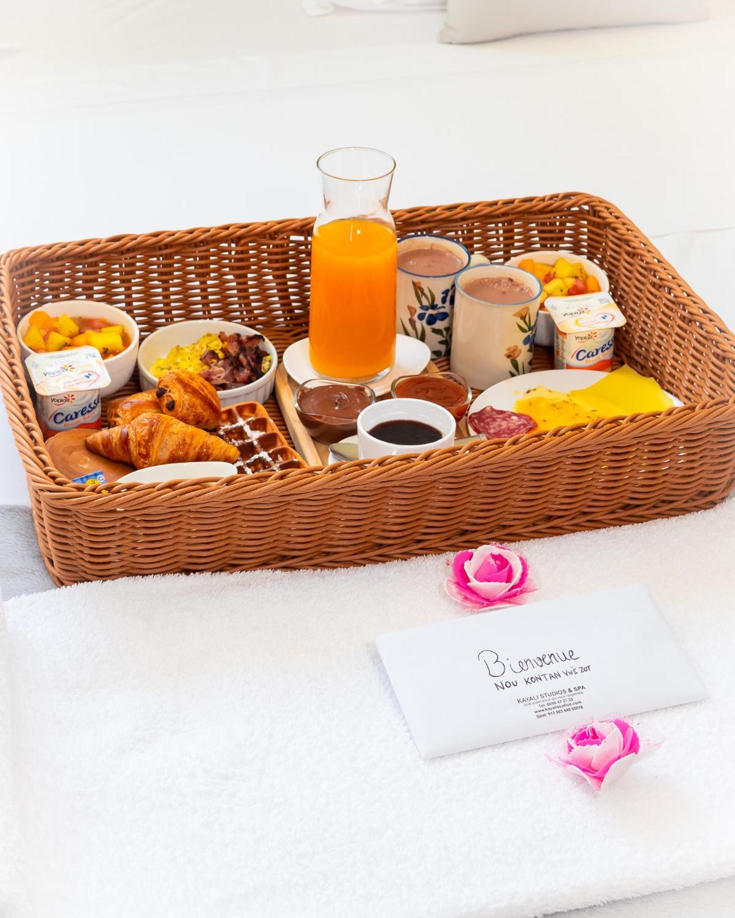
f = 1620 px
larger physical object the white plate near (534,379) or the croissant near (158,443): white plate
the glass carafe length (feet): 0.6
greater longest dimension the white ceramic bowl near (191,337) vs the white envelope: white envelope
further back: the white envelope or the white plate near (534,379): white plate
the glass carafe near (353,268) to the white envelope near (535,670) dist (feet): 1.3
